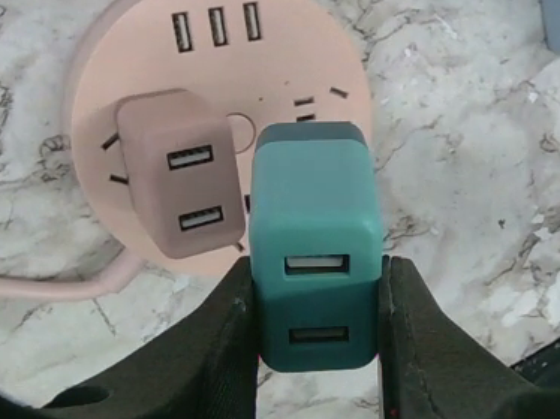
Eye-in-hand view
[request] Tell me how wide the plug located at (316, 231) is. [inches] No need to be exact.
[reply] 1 in
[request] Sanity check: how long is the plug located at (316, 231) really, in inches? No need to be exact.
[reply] 2 in
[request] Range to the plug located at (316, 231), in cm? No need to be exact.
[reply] 12 cm
